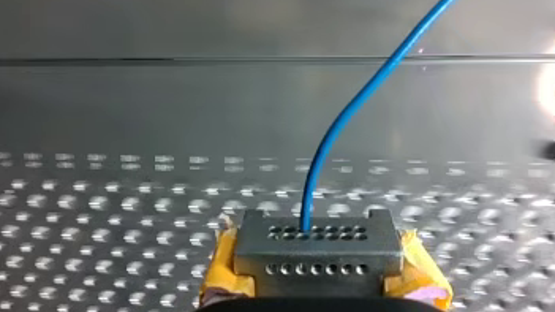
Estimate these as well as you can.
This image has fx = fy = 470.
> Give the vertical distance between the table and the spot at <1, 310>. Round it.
about 0 cm
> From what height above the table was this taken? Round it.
about 25 cm
